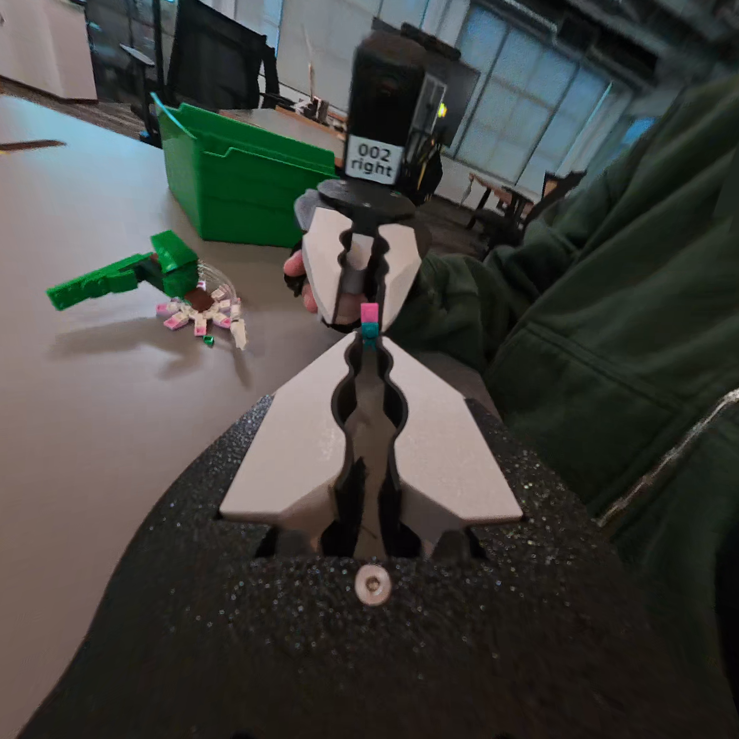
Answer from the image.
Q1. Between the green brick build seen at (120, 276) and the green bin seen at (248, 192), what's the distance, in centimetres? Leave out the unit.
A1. 19.3

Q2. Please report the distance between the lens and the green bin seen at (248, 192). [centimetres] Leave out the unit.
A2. 35.2

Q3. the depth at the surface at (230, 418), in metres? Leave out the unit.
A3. 0.199

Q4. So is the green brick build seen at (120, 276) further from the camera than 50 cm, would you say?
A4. Nope

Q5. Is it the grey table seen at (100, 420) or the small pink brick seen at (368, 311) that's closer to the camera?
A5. small pink brick

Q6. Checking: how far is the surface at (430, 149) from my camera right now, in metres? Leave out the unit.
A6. 2.769

